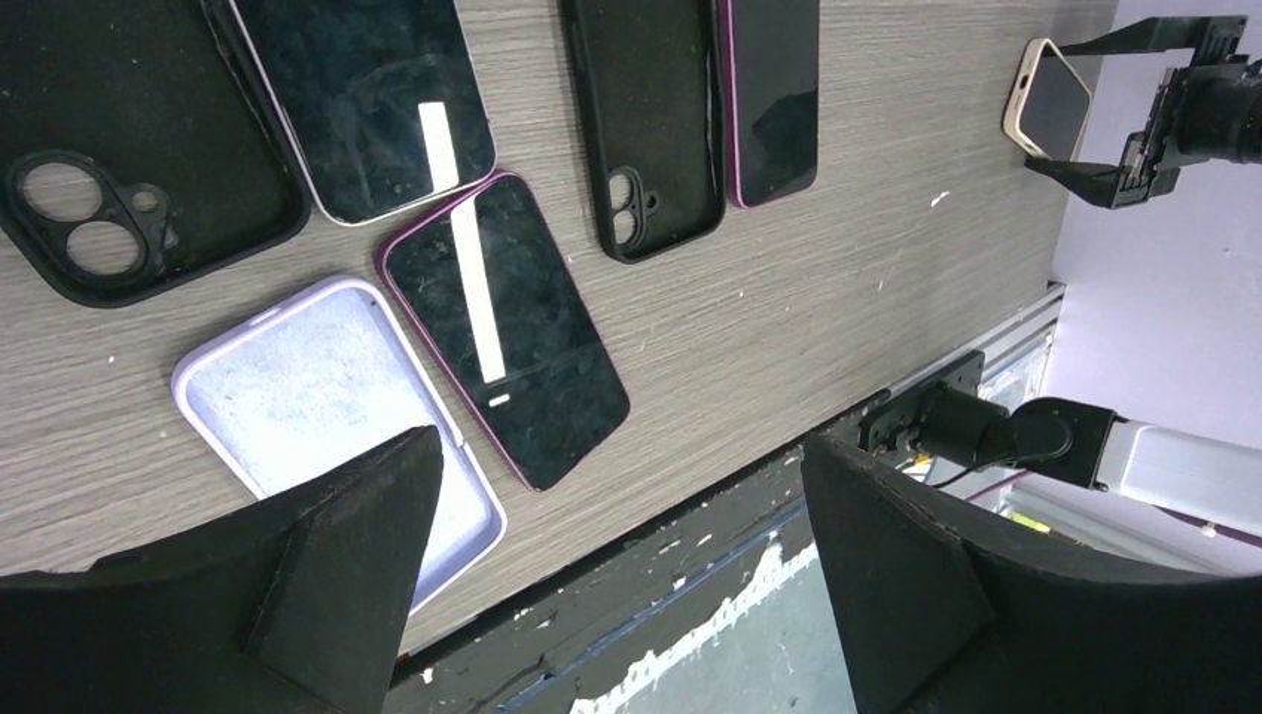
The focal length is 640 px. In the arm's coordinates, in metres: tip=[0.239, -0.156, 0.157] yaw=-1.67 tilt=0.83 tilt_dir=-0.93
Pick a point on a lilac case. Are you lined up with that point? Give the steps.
Lilac case: at (335, 409)
Going straight down, the gripper lands at: (399, 311)
Gap right in the image ~ -0.029 m
Gap up in the image ~ -0.036 m
Image right, in the arm's axes = (cos(yaw), sin(yaw)) = (cos(-1.67), sin(-1.67)) = (-0.099, -0.995)
Image up, in the arm's axes = (-sin(yaw), cos(yaw)) = (0.995, -0.099)
Move = gap right * image right + gap up * image up = -0.029 * (-0.099, -0.995) + (-0.036) * (0.995, -0.099) = (-0.033, 0.032) m
Goal = tip + move = (0.239, -0.156) + (-0.033, 0.032) = (0.206, -0.124) m
Distance to move = sqrt((-0.033)**2 + 0.032**2) = 0.046 m
Lined up (within 0.02 m)? 0.046 >= 0.02, so no
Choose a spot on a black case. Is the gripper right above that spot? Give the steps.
Black case: at (134, 164)
Going straight down, the gripper lands at: (399, 311)
Gap right in the image ~ -0.072 m
Gap up in the image ~ 0.057 m
Image right, in the arm's axes = (cos(yaw), sin(yaw)) = (cos(-1.67), sin(-1.67)) = (-0.099, -0.995)
Image up, in the arm's axes = (-sin(yaw), cos(yaw)) = (0.995, -0.099)
Move = gap right * image right + gap up * image up = -0.072 * (-0.099, -0.995) + 0.057 * (0.995, -0.099) = (0.064, 0.066) m
Goal = tip + move = (0.239, -0.156) + (0.064, 0.066) = (0.303, -0.090) m
Distance to move = sqrt(0.064**2 + 0.066**2) = 0.092 m
Lined up (within 0.02 m)? 0.092 >= 0.02, so no
